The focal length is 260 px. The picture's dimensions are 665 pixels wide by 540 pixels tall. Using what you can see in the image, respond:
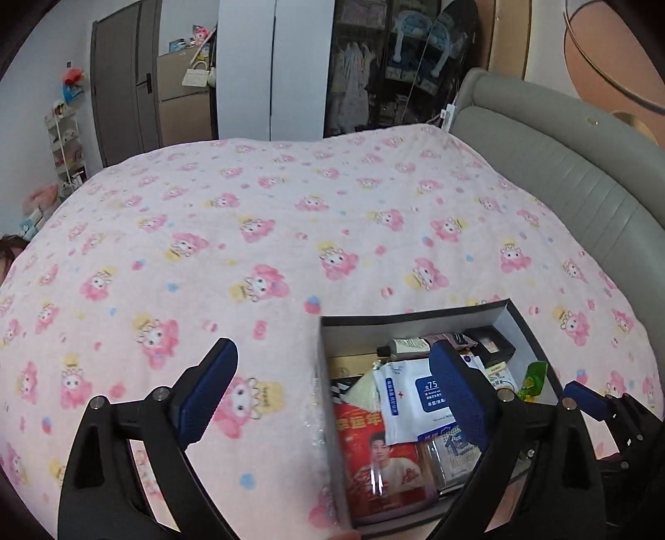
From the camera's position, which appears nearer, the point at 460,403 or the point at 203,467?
the point at 460,403

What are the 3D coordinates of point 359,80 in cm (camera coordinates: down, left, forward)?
(-135.3, -20.5, 144.4)

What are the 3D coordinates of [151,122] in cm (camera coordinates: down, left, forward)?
(-139.2, 167.9, 164.7)

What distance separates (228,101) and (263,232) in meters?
1.50

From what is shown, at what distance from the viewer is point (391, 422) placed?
22.3 centimetres

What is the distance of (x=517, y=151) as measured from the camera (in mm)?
709

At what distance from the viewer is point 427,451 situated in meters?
0.22

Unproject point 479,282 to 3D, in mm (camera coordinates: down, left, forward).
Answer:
(24, -303, 457)

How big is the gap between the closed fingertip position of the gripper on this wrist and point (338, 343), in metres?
0.19

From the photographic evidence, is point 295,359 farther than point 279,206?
No

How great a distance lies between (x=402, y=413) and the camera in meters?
0.23

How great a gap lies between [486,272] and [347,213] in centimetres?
35.2

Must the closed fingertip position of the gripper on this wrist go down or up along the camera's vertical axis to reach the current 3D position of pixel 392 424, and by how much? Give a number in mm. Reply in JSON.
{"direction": "down", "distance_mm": 122}

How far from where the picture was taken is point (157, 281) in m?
0.39

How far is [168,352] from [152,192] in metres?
0.58

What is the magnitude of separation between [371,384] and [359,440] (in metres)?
0.07

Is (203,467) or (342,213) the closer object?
(203,467)

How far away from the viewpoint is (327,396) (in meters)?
0.23

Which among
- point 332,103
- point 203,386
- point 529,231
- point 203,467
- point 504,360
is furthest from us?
point 332,103

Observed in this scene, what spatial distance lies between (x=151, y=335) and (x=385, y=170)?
81.5 centimetres

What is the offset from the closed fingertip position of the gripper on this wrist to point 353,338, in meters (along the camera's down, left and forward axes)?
(0.050, -0.028, 0.178)

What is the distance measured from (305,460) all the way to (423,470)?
0.13m

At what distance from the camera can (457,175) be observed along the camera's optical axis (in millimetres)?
744

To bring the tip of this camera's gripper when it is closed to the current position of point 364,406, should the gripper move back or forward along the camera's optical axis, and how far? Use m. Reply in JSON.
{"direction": "forward", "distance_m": 0.126}

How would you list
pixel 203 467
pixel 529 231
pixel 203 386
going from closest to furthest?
1. pixel 203 386
2. pixel 203 467
3. pixel 529 231

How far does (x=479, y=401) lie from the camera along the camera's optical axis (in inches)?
2.47

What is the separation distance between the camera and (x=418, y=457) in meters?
0.21
